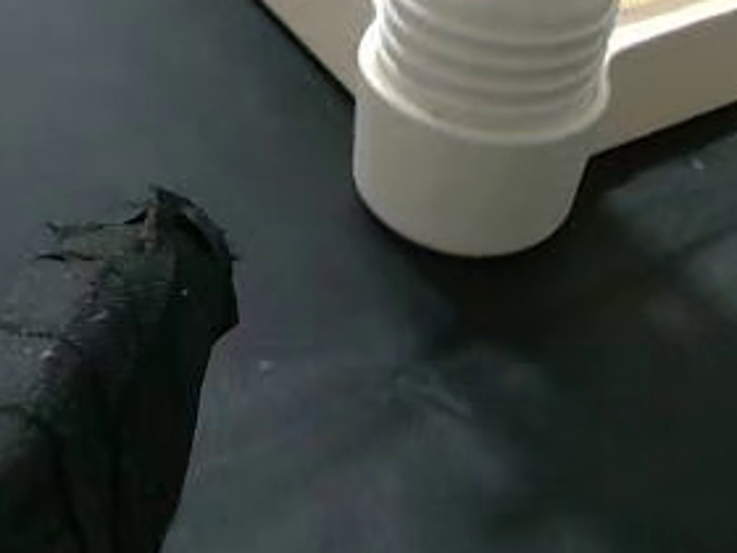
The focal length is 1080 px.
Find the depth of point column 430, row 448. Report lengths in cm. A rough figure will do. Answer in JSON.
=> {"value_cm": 21}
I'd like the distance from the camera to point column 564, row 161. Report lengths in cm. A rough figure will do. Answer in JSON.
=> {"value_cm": 22}
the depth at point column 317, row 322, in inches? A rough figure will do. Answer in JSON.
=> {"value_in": 9}
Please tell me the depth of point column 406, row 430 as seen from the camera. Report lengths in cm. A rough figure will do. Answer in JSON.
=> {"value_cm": 21}
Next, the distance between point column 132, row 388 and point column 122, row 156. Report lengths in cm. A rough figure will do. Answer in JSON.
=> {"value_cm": 18}
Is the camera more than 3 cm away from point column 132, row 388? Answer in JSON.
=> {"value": true}
